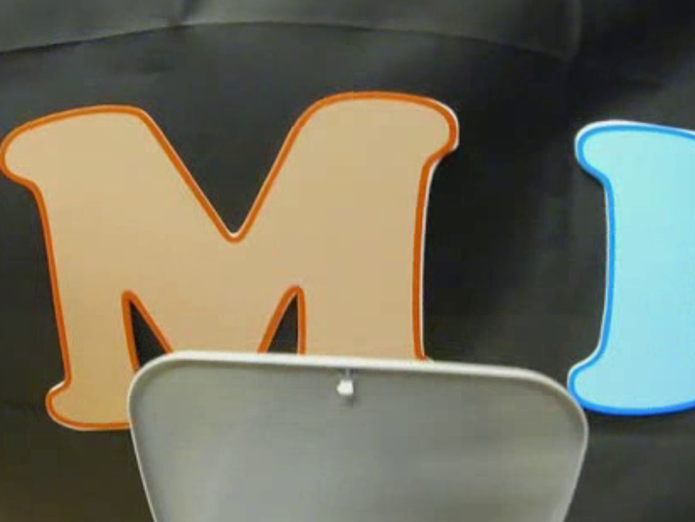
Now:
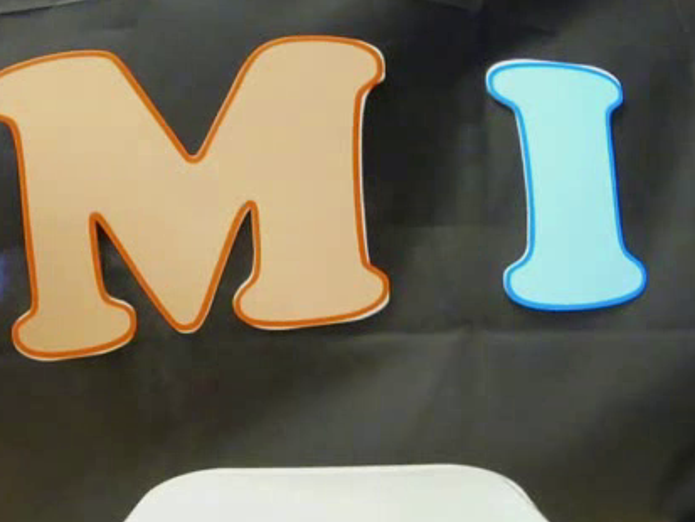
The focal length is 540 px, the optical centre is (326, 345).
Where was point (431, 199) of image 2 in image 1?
[503, 285]
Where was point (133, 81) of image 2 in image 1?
[166, 143]
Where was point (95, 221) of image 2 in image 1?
[127, 299]
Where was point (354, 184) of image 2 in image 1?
[413, 269]
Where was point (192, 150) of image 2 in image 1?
[232, 227]
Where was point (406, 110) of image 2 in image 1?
[482, 175]
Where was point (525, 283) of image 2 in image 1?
[591, 384]
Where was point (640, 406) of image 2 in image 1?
[687, 509]
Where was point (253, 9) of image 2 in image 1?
[307, 53]
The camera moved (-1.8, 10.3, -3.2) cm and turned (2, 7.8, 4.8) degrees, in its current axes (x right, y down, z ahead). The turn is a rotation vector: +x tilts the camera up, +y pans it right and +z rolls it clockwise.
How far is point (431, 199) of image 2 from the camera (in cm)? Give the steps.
Match in image 1: (503, 285)
Lens distortion: too large to triangulate
Estimated depth ~ 47.3 cm
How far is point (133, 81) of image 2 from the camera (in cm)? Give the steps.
Match in image 1: (166, 143)
Lens distortion: too large to triangulate
Estimated depth ~ 37.5 cm
